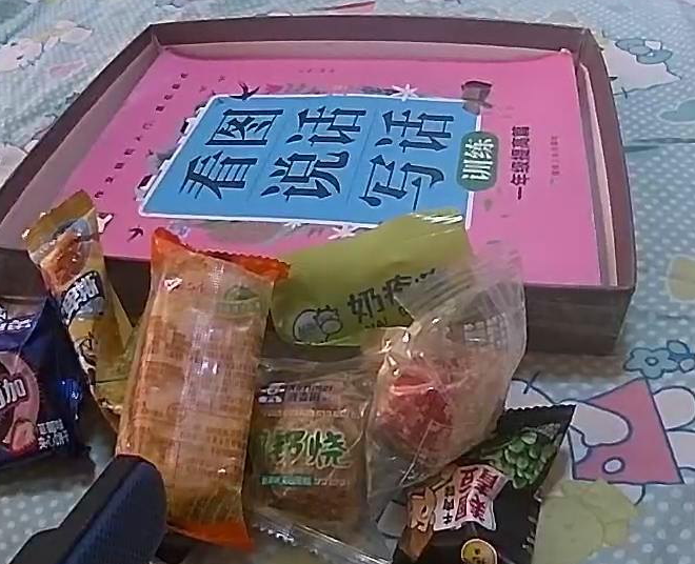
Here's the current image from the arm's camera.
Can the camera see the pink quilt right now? No.
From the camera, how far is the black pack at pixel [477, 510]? Around 6.9 inches.
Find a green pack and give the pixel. [372, 289]
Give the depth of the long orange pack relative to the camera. Around 7.7 inches.
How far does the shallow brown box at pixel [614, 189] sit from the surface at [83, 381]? Around 9.4 inches.
